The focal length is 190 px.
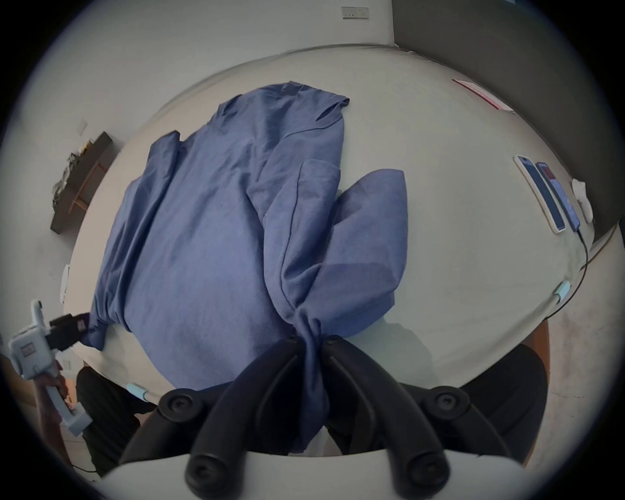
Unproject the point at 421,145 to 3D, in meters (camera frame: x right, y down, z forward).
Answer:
(0.143, -0.137, 0.191)

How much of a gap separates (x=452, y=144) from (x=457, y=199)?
108mm

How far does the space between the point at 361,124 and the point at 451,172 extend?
142 millimetres

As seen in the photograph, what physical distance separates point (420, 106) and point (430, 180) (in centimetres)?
20.6

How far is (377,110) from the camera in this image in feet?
0.77

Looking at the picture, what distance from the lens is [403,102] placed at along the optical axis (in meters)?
0.24

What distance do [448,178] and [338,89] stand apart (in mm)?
295

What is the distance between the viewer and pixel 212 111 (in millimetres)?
357

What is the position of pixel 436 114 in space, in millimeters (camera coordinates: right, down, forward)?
(220, -242, 220)

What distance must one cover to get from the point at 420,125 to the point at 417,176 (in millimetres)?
120

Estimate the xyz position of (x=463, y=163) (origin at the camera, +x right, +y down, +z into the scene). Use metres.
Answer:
(0.197, -0.114, 0.171)

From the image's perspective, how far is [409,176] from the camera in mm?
177

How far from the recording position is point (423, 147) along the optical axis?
0.620 ft

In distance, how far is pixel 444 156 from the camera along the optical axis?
0.588 feet

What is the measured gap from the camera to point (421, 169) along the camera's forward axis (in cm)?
17.7

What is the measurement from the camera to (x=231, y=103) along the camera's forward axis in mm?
289

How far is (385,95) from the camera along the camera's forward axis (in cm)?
25.6

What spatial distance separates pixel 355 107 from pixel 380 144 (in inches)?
4.50
